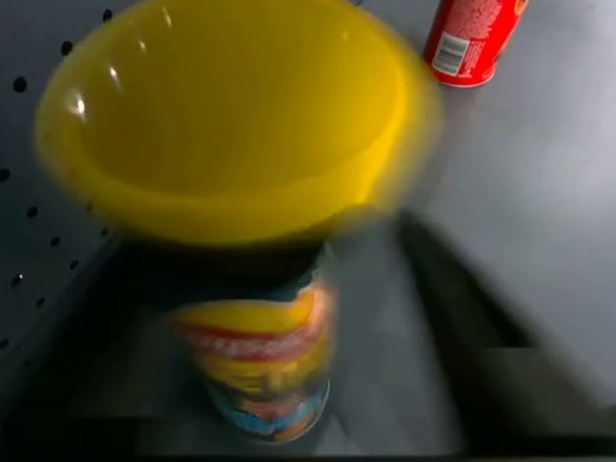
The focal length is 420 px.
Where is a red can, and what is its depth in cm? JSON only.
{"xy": [475, 23], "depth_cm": 33.0}
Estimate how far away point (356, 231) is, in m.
0.299
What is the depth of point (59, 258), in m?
0.220
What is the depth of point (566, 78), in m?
0.377
